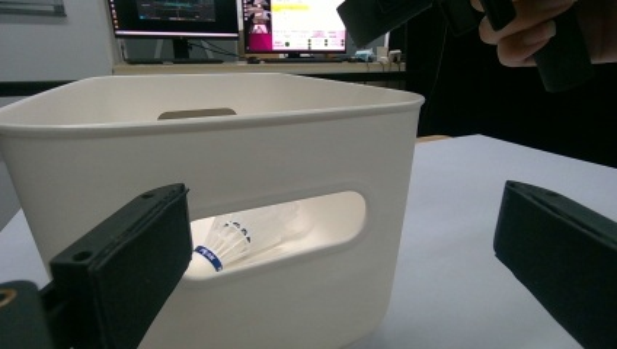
Q: What's the distance between the spot at pixel x=181, y=67 and the bin at x=349, y=218? Say it as you would aloud.
A: one hundred thirty-three centimetres
Q: What's the distance from my viewpoint to the spot at pixel x=341, y=322? Say it as you would aloud.
A: seventeen centimetres
Q: Compute the norm of the vector from the spot at pixel x=485, y=99 to the spot at pixel x=226, y=144. Say it as you would aloud.
A: one hundred fifty-four centimetres
Q: Between the spot at pixel x=226, y=144 and the bin at x=349, y=218, which is at greater depth?
A: the bin at x=349, y=218
Q: Estimate how far from the lens the spot at pixel x=547, y=34 is. Say it as you would aloud.
A: seventeen centimetres
Q: which is deeper the spot at pixel x=181, y=67 or the spot at pixel x=400, y=138
A: the spot at pixel x=181, y=67
Q: the spot at pixel x=485, y=99 or the spot at pixel x=403, y=306 nearer to camera
A: the spot at pixel x=403, y=306
